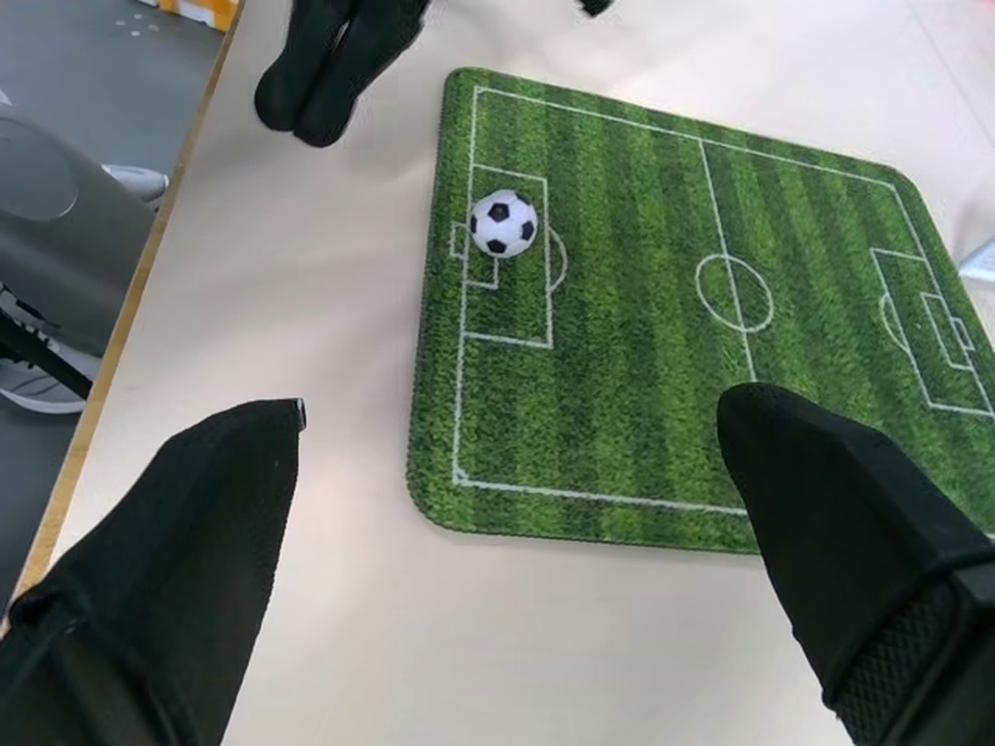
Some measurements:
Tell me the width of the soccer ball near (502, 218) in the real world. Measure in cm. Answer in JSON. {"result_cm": 2.2}
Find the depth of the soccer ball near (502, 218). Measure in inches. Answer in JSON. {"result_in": 7.6}
